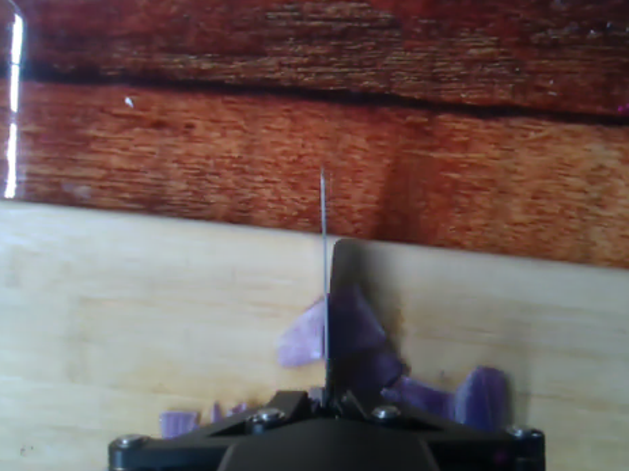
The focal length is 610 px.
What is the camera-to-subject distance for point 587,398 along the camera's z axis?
0.910 feet

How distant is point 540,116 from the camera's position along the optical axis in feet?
0.912

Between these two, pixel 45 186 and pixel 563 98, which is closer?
pixel 563 98

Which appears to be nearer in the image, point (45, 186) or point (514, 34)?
point (514, 34)

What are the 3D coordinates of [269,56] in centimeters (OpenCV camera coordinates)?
(-2.1, -8.3, 28.3)

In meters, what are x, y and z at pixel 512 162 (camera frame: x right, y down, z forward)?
(0.092, -0.034, 0.282)

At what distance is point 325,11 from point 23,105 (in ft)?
0.484

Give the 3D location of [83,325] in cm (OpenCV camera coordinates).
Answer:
(-10.6, 4.1, 28.9)

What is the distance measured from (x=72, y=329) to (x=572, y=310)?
22.8 cm

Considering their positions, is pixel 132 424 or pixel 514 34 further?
pixel 132 424

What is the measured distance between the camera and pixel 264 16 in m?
0.281

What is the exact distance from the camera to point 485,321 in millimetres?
276

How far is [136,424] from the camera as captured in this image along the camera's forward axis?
294mm

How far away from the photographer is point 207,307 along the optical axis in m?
0.284

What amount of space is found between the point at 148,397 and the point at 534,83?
0.754 feet

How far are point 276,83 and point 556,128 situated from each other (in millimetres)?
131

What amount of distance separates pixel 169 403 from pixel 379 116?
0.167 metres

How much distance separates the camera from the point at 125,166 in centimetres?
29.5

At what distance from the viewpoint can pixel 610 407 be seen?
27.7 cm

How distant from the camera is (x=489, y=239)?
0.941 feet

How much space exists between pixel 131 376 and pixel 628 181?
9.77 inches
